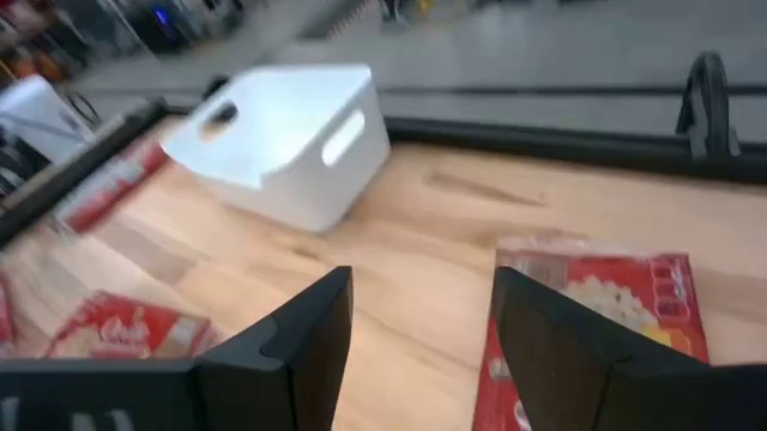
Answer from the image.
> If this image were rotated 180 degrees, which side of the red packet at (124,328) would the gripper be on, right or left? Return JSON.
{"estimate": "left"}
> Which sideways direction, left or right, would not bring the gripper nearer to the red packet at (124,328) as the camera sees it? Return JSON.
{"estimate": "right"}
